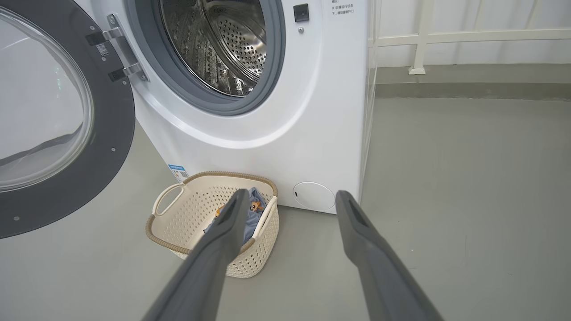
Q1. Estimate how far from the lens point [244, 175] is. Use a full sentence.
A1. The camera sees point [244, 175] at a depth of 55.4 cm.

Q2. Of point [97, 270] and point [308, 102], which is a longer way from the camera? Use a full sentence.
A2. From the camera's viewpoint, the farther of point [97, 270] and point [308, 102] is point [97, 270].

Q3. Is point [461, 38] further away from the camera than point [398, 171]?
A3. Yes

